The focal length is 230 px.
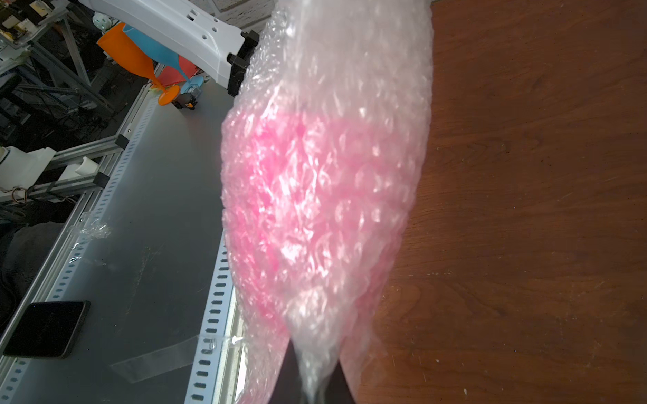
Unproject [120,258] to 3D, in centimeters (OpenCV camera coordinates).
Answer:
(-38.6, 10.0, 42.1)

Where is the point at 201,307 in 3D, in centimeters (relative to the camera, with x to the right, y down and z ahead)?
(-17.7, 14.2, 32.8)

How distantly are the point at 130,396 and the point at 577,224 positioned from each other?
0.563 meters

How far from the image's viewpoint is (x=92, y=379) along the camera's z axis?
1.086 ft

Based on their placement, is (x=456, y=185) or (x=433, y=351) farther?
(x=456, y=185)

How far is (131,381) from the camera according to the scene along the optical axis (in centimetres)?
31.2

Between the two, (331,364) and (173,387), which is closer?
(331,364)

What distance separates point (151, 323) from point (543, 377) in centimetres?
46.7

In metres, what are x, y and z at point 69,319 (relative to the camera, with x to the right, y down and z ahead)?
(-0.441, 0.192, 0.382)

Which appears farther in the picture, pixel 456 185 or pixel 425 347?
pixel 456 185

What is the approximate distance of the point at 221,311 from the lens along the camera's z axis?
0.315 metres

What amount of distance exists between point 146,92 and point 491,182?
2.969 ft

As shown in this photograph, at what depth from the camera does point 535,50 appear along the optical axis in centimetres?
33.4

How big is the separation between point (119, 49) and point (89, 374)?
2.188 feet

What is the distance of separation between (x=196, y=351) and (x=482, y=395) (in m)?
0.322

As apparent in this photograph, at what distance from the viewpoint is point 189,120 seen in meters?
0.543

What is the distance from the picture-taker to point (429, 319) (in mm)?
244

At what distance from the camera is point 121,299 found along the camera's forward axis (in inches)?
14.91

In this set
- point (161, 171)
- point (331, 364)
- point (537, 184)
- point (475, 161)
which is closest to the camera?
point (331, 364)

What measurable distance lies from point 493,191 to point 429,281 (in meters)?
0.123

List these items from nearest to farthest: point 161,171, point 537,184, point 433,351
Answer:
1. point 433,351
2. point 537,184
3. point 161,171

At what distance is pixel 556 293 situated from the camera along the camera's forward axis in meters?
0.224

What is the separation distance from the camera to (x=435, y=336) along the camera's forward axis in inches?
9.31
